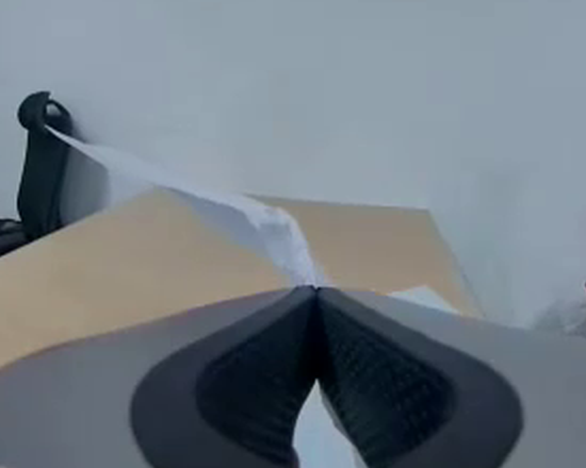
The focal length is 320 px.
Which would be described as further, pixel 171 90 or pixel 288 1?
pixel 171 90

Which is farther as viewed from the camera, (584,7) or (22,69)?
(22,69)

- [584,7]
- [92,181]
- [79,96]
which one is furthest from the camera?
[92,181]

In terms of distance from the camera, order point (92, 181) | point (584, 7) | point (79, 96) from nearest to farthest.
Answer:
point (584, 7), point (79, 96), point (92, 181)

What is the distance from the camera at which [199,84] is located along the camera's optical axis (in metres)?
1.071

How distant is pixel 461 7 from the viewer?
771 mm

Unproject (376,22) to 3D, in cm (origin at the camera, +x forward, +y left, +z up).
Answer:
(85.4, -26.8, 67.1)

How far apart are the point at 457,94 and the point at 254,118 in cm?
70.9

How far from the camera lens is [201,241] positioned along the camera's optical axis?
858mm

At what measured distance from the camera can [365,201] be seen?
1.121m

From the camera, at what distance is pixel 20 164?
142.7cm

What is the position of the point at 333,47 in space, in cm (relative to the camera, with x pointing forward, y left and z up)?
(92.0, -12.9, 60.4)

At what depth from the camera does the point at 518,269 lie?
42.85 inches

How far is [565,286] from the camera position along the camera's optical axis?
1070 millimetres

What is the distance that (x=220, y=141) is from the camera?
1147 millimetres

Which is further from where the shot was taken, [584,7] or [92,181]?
[92,181]

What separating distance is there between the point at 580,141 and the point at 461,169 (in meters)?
0.471

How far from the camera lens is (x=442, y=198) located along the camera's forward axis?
105.3 centimetres

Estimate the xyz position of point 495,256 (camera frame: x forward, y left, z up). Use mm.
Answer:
(1093, -739, -119)

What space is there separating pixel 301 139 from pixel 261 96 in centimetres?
20.9

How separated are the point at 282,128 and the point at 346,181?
294mm

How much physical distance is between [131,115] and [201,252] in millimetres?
771

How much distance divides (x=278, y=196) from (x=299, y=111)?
326 millimetres
